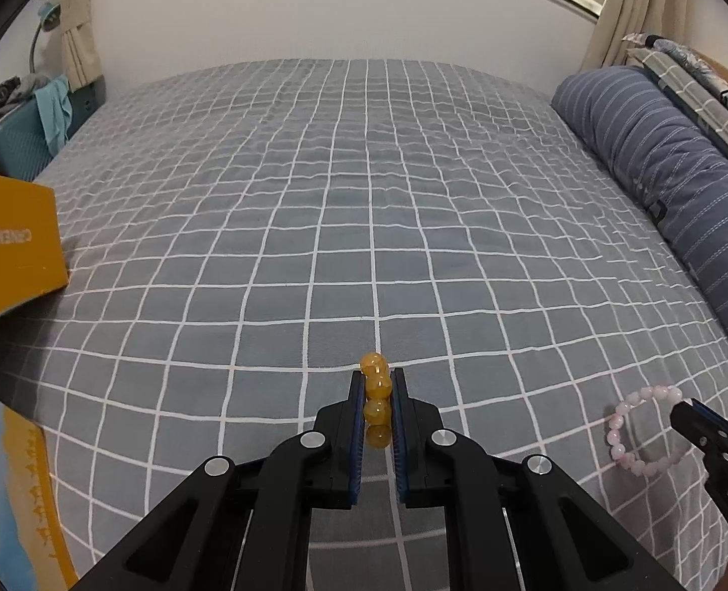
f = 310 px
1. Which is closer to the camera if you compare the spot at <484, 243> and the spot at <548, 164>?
spot at <484, 243>
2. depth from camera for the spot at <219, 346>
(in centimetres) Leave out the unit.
19.9
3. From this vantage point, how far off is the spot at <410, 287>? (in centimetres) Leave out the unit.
24.8
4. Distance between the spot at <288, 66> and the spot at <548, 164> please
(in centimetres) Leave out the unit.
70.4
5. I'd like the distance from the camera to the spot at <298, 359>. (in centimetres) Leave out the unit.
19.8
